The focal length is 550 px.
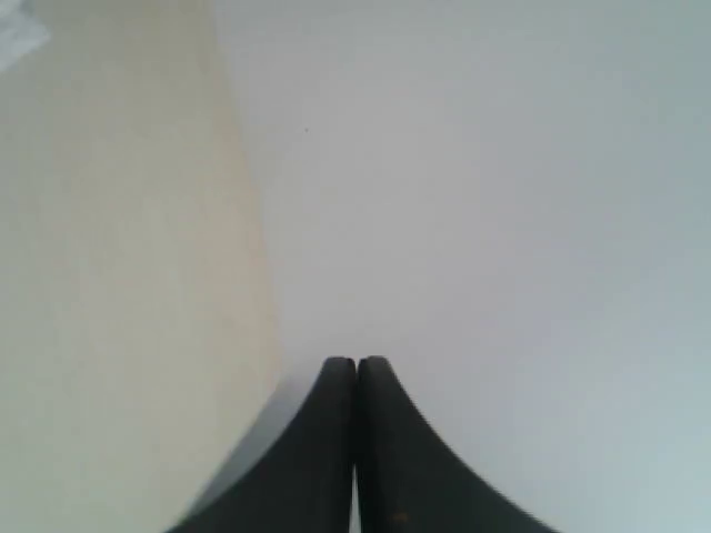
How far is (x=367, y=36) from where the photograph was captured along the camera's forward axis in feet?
1.746

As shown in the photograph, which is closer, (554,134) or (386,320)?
(554,134)

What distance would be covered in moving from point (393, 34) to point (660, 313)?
0.369m

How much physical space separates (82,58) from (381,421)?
43.6 centimetres

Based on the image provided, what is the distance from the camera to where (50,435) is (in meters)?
0.409

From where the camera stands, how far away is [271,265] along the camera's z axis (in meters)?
0.685

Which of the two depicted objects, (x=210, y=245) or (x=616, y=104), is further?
(x=210, y=245)

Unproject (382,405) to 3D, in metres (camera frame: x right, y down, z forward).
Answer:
(0.005, 0.027, 0.092)

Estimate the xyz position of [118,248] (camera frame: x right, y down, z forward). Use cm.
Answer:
(-19.9, 0.2, 46.6)

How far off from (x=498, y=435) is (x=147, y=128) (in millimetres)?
512

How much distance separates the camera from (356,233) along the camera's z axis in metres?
0.623

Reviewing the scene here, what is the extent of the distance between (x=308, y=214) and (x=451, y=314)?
0.656 feet

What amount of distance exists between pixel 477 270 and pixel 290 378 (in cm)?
31.0

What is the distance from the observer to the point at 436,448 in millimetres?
80

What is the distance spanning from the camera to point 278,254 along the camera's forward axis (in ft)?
2.210

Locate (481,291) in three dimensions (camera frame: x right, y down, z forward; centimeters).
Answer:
(13.9, 5.0, 59.3)

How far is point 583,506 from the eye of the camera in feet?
2.109

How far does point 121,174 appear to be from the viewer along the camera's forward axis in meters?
0.468

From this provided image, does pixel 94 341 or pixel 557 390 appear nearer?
pixel 94 341

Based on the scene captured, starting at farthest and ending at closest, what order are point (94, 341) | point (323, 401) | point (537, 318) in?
point (537, 318)
point (94, 341)
point (323, 401)

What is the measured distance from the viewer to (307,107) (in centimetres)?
58.4

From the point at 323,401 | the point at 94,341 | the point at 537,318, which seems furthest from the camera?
the point at 537,318

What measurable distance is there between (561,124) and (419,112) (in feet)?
0.435
